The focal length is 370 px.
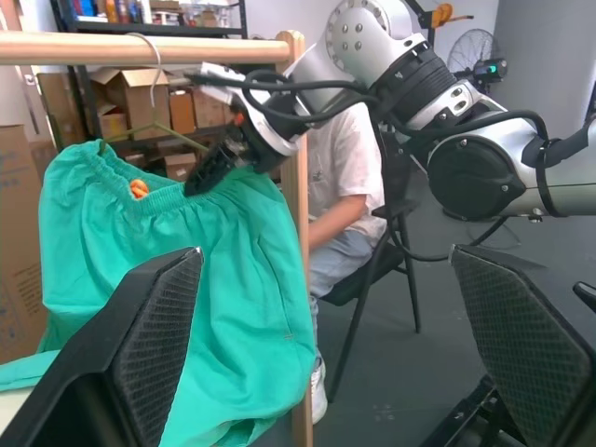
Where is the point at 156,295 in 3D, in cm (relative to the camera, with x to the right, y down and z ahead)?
(-2.8, 1.4, 7.2)

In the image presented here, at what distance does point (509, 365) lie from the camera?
0.078 m

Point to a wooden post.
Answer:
(302,223)

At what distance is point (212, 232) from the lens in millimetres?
387

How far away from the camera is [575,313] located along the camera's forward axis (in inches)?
2.57

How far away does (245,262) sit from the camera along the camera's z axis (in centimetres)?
37.9

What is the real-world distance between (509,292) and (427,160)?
0.243 meters

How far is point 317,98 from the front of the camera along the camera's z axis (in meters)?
0.310

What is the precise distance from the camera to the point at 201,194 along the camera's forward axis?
373 millimetres

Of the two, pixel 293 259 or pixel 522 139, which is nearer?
pixel 522 139

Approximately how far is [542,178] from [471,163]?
1.91 inches

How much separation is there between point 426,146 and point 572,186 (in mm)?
106

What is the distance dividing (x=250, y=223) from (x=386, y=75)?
0.195m

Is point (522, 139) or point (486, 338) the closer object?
point (486, 338)

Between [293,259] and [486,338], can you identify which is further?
[293,259]

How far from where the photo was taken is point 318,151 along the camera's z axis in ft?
3.080

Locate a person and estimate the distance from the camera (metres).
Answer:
(345, 187), 0.923 metres

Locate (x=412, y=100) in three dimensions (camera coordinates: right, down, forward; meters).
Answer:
(0.089, -0.098, 0.283)

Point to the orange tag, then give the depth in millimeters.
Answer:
[138,189], 384 millimeters

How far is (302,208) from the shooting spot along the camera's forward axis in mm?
463

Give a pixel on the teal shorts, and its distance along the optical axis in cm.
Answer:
[237, 289], 37.2 cm
